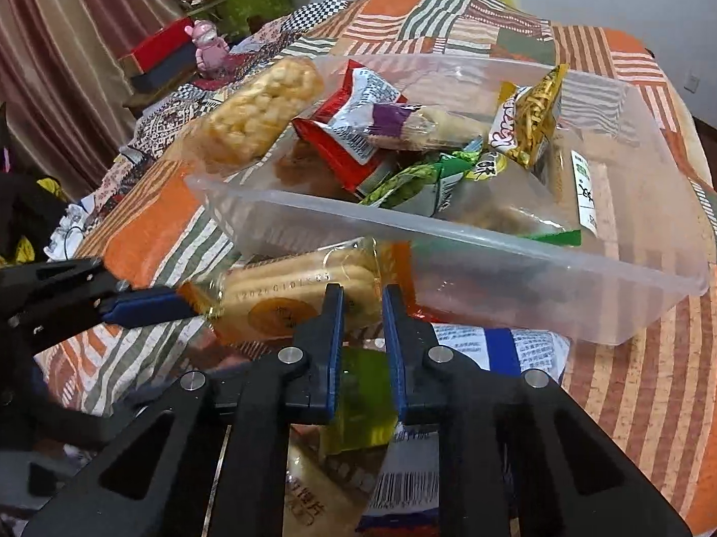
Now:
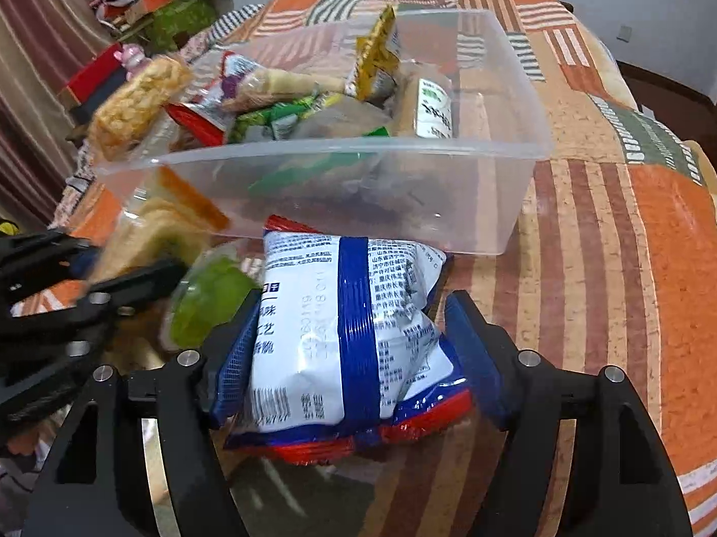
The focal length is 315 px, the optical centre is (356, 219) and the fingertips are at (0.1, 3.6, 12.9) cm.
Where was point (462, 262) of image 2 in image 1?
[586, 349]
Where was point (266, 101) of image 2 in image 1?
[427, 148]
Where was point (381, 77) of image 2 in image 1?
[543, 144]
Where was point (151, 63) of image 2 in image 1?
[276, 63]
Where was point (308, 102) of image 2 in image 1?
[472, 157]
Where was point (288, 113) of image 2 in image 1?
[457, 170]
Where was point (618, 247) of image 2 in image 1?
[699, 347]
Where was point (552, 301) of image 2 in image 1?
[646, 391]
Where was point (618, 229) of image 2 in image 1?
[702, 329]
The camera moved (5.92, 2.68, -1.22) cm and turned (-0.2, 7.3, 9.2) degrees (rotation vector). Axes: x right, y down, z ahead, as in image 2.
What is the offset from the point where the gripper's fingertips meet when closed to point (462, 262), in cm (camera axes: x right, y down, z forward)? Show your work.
Same point in image 1: (586, 349)
Lens distortion: too large to triangulate
Depth by eye: about 14.4 cm
Right of the camera: about 5.1 cm
Down from the camera: about 2.0 cm
From the fingertips = (right, down, depth) - fingertips = (5.1, 2.0, 14.4) - (0.1, 3.6, 12.9) = (5.0, -1.6, 1.5) cm
Between the fingers? no
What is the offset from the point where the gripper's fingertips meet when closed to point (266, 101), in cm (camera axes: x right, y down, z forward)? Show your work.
Same point in image 1: (427, 148)
Lens distortion: too large to triangulate
Depth by eye: about 15.9 cm
Right of the camera: about -4.9 cm
Down from the camera: about -6.5 cm
From the fingertips = (right, down, depth) - fingertips = (-4.9, -6.5, 15.9) - (0.1, 3.6, 12.9) = (-5.0, -10.1, 3.0) cm
Between the fingers? no
